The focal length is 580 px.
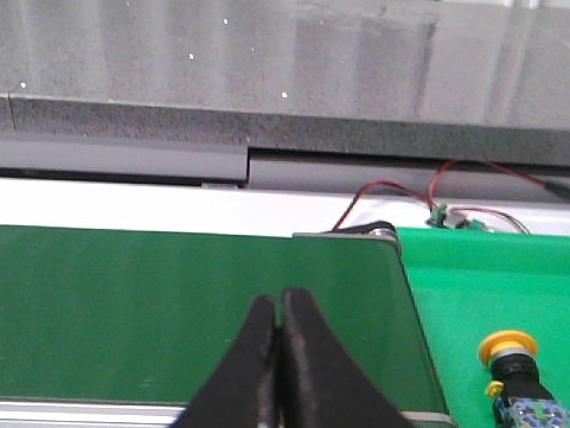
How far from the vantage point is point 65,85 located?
0.577m

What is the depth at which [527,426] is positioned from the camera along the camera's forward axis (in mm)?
346

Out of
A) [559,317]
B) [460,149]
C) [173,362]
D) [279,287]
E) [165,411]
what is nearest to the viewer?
[165,411]

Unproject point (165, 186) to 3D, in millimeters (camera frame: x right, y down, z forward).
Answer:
(-125, -28, 606)

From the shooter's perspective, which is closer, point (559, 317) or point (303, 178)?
point (559, 317)

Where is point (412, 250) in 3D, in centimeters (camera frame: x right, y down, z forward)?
(10.8, 3.1, 50.0)

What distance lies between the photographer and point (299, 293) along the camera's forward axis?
0.372ft

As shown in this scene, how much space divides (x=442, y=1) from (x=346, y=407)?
109.8 centimetres

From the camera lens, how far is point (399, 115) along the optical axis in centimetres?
56.7

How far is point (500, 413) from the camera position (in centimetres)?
36.9

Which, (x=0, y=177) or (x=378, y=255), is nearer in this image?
(x=378, y=255)

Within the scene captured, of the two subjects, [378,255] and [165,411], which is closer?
[165,411]

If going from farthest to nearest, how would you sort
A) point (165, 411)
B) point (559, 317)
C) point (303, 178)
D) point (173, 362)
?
point (303, 178) > point (559, 317) > point (173, 362) > point (165, 411)

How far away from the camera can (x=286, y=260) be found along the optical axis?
1.310 feet

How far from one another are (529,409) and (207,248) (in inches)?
8.73

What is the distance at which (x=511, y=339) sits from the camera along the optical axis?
398 mm

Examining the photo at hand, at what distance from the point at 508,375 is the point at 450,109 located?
11.61 inches

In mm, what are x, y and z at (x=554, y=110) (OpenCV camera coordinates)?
(276, -106, 603)

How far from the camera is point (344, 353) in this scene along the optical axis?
0.291 ft

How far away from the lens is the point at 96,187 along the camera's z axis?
0.594 meters

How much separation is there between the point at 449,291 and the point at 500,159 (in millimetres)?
165

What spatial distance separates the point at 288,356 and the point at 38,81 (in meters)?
0.577
